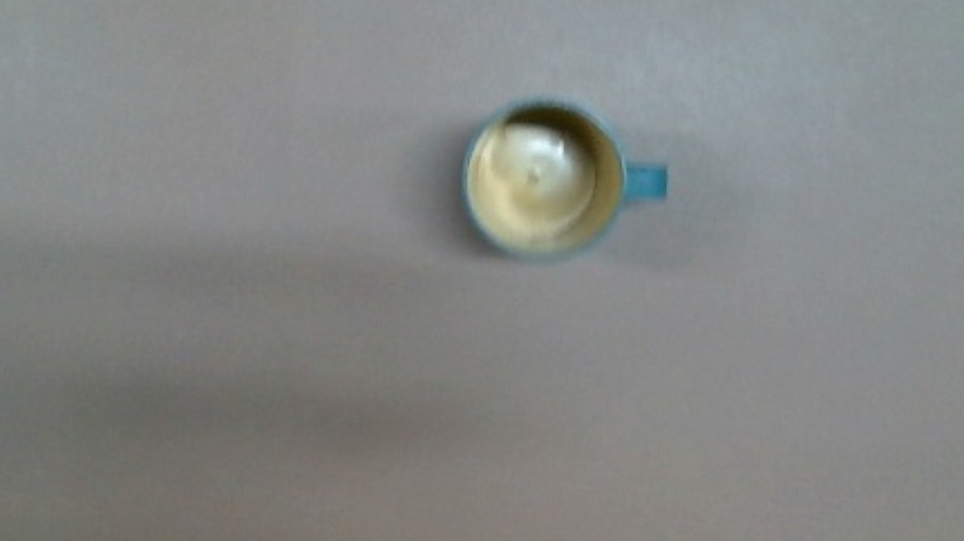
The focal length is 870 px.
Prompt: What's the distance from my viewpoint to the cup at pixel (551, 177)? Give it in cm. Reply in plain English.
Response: Along the camera's viewing axis, the cup at pixel (551, 177) is 52.5 cm out.

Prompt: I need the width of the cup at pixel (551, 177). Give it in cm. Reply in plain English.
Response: The span of the cup at pixel (551, 177) from edge to edge is 9.4 cm.

